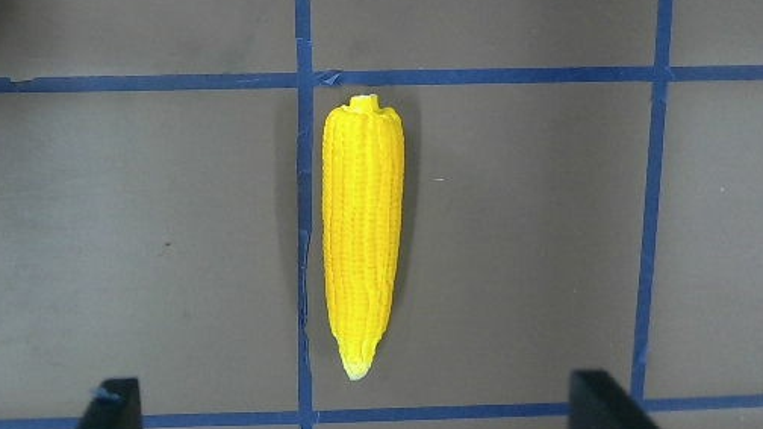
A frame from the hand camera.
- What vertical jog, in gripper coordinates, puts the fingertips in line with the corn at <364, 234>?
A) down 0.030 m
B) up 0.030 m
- A)
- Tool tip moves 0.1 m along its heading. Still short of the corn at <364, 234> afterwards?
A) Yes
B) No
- A)
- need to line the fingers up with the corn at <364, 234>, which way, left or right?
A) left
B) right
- B)
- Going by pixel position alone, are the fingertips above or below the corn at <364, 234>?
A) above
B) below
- B)
